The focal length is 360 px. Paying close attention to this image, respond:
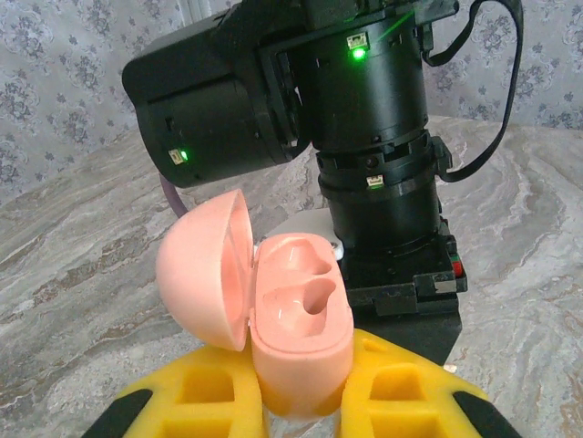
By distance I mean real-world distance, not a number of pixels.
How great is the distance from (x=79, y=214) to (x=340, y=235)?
0.369 meters

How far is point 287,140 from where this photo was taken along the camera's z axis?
167mm

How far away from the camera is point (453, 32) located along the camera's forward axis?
21.10 inches

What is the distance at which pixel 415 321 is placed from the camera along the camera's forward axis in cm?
18.3

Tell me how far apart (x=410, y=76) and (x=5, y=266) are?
0.428 meters

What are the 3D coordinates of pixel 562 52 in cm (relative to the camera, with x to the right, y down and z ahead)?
(37.1, -23.2, 49.3)

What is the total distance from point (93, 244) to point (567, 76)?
2.169 feet

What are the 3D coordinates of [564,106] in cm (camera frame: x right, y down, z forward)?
(40.1, -16.9, 52.8)

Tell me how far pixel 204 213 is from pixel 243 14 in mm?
98

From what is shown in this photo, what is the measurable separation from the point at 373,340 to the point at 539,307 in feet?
0.865

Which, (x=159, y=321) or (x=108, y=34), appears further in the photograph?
(x=108, y=34)

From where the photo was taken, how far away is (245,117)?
152 mm

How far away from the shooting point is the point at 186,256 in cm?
6.4

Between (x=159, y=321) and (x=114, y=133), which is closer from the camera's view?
(x=159, y=321)

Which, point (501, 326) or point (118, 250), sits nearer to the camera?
point (501, 326)

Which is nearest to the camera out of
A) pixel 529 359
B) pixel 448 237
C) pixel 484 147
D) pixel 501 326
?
pixel 448 237

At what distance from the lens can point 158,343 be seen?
281 mm

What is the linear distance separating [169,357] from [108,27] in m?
0.545

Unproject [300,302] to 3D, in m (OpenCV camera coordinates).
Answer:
(0.001, 0.018, 0.077)

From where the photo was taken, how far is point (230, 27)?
13.9cm

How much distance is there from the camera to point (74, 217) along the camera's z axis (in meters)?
0.424

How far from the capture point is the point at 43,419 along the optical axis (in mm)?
243

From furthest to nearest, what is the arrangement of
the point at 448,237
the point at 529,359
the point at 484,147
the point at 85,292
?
the point at 484,147, the point at 85,292, the point at 529,359, the point at 448,237
